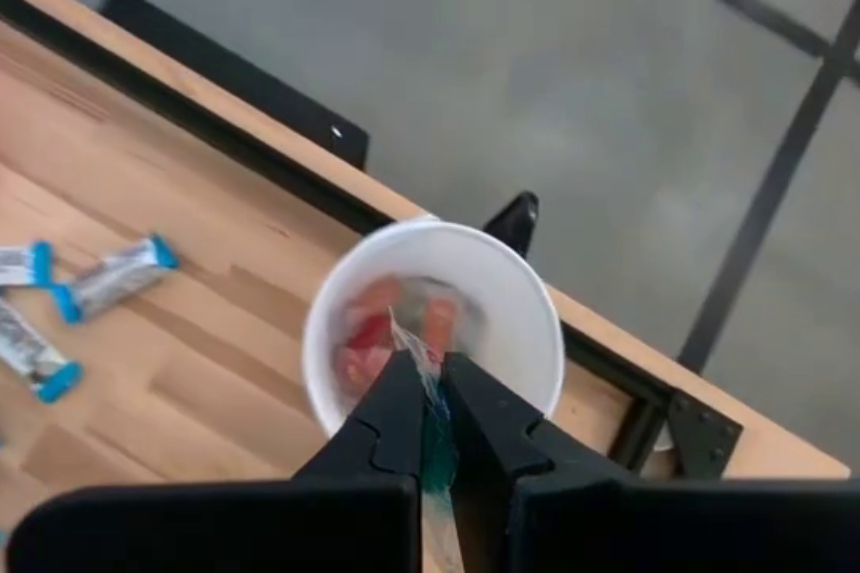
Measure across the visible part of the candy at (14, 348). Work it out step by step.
Physical size ≈ 2.9 cm
Edge pixels: (4, 360), (33, 329)
Apparent size = √((33 - 4)² + (360 - 329)²) = 42 px
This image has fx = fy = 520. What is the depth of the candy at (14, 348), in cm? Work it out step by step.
Depth = focal length · physical size / apparent size = 520 · 2.9 / 42 = 35.9 cm
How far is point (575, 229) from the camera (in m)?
1.34
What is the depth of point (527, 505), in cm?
5.4
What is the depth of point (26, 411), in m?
0.37
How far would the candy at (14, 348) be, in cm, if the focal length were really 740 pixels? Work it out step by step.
Depth = focal length · physical size / apparent size = 740 · 2.9 / 42 = 51.1 cm
